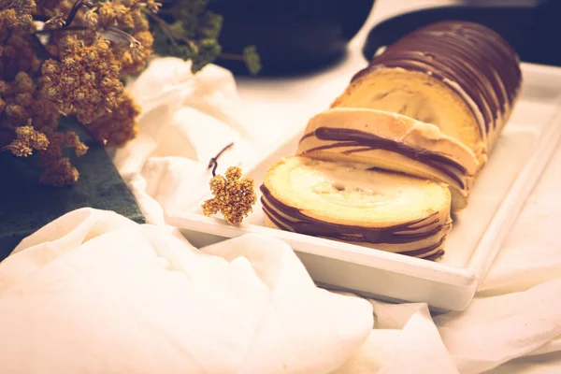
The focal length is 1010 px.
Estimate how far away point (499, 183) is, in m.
0.568
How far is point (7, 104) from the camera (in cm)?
48.4
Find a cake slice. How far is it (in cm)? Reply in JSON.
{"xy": [358, 205], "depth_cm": 48.0}
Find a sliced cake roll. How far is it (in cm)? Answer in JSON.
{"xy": [444, 81], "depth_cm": 54.4}
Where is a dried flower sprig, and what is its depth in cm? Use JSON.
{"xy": [229, 193], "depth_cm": 47.2}
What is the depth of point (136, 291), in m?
0.415
